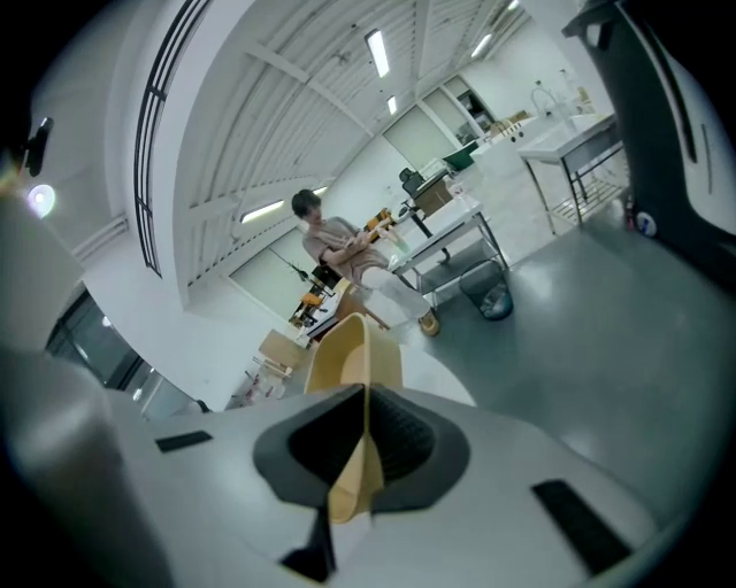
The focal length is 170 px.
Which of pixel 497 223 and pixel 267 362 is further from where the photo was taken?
pixel 267 362

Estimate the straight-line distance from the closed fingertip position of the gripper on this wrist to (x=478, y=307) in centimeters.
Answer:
100.1

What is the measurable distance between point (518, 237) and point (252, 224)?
4.747m

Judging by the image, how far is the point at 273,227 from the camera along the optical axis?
4692 mm

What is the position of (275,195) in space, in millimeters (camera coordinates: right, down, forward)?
(-2008, -2153, 3121)

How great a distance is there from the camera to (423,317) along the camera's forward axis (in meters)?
1.130

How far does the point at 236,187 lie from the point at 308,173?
95.00 inches

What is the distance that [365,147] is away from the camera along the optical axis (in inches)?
156.64

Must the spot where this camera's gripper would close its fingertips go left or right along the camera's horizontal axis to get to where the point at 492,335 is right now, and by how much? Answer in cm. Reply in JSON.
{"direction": "right", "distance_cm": 67.2}

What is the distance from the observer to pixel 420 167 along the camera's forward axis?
419.6 centimetres

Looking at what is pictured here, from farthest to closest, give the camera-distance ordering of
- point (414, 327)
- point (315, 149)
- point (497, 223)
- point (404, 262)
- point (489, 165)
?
point (315, 149), point (489, 165), point (497, 223), point (414, 327), point (404, 262)

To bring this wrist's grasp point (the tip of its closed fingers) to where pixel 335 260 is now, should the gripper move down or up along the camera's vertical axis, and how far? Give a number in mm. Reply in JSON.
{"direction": "up", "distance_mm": 314}

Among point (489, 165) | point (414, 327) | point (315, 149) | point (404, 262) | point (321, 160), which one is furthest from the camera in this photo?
point (321, 160)

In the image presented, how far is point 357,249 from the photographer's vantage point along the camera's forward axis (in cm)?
121.0

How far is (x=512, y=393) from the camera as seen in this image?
1.821 ft

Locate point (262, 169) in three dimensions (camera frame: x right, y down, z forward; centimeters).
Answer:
(-176.0, -209.9, 220.5)

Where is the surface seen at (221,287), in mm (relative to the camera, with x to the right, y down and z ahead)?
(-3177, -196, 3050)

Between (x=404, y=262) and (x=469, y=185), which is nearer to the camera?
(x=404, y=262)

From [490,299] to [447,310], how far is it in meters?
0.415

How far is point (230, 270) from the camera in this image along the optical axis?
10.922ft

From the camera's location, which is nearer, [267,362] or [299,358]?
[267,362]

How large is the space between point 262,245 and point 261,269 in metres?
0.739

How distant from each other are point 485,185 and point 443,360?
10.840ft

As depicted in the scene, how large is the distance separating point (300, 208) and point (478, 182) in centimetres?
359.0

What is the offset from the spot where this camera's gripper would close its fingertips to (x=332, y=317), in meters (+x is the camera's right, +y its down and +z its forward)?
(-0.339, 0.142, 1.491)

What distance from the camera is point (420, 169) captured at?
4242 mm

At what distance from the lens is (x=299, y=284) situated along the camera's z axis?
4721 millimetres
